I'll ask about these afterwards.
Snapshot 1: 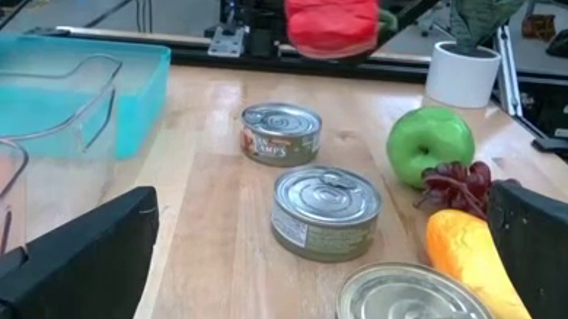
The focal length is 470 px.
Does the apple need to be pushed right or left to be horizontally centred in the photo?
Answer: left
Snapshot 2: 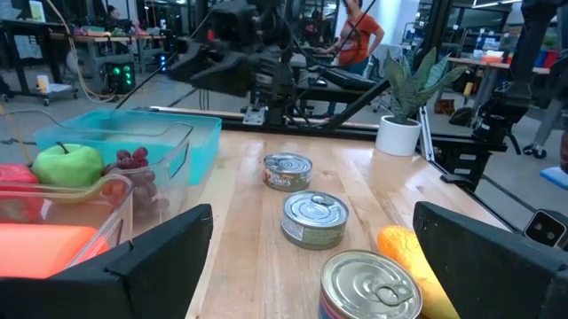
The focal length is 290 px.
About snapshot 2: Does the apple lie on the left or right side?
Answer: left
